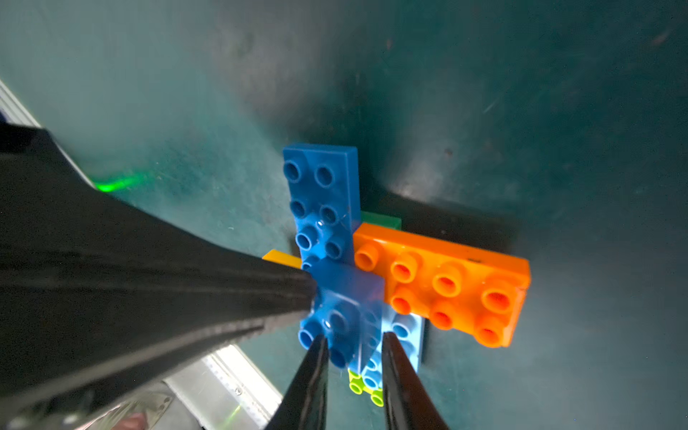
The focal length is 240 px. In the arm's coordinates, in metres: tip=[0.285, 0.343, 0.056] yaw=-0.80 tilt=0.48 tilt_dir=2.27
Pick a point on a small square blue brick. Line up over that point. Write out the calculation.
Small square blue brick: pixel (346, 301)
Spot straight below the gripper: (347, 349)
Gap right in the picture ≈ -0.002 m
Gap up in the picture ≈ 0.020 m
Picture right, in the arm's axes = (cos(yaw), sin(yaw)) = (cos(-0.80), sin(-0.80)) = (0.697, -0.717)
Picture up, in the arm's axes = (-sin(yaw), cos(yaw)) = (0.717, 0.697)
Move = gap right * picture right + gap up * picture up = -0.002 * (0.697, -0.717) + 0.020 * (0.717, 0.697) = (0.013, 0.015) m
Goal = tip + move = (0.285, 0.343) + (0.013, 0.015) = (0.298, 0.358) m
Length of the move = sqrt(0.013^2 + 0.015^2) = 0.01985 m
Lined up before moving (within 0.02 m)? 0.01985 < 0.02, so yes
